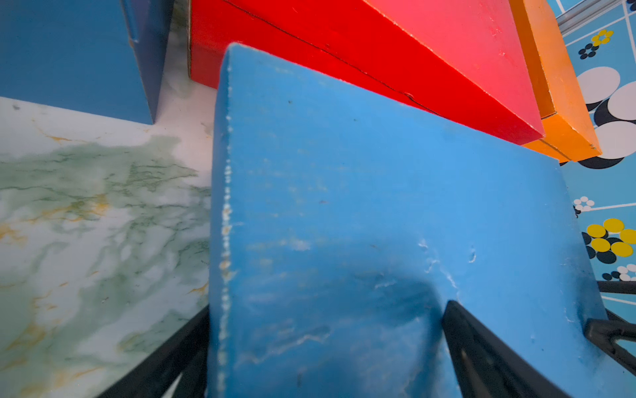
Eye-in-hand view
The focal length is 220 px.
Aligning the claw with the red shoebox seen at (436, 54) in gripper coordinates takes 71mm right and 95mm up.
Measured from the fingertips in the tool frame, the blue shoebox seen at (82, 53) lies 106mm left, 93mm up and 47mm forward.
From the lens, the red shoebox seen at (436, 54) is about 149mm away.
